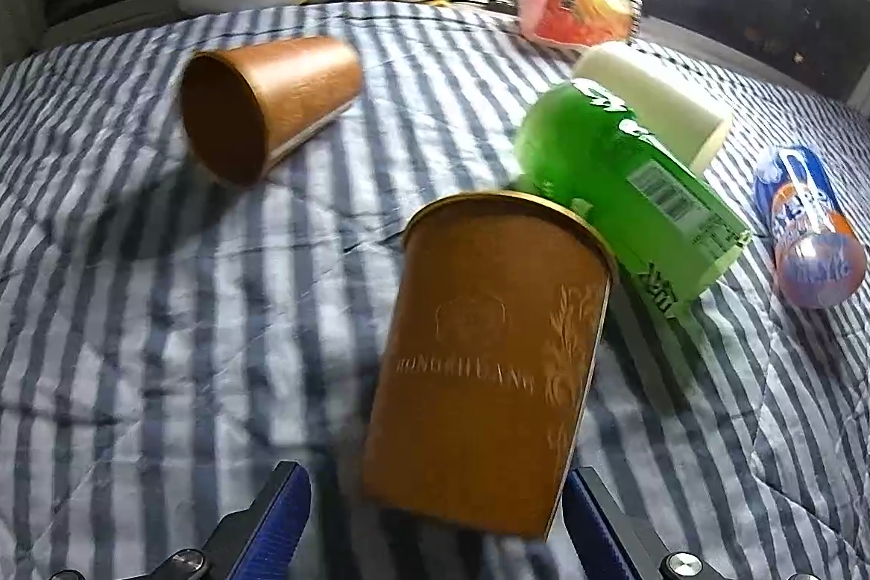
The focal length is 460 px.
Query: Do you think the red snack bag or the white cylinder is closer to the camera?
Result: the white cylinder
Query: Estimate how far from the lens the blue-orange can is. (in m)
Result: approximately 0.205 m
Query: Depth of the green bottle from the viewer in m?
Result: approximately 0.181 m
Query: Does the brown paper cup stretch wider than 0.03 m? Yes or no?
Result: yes
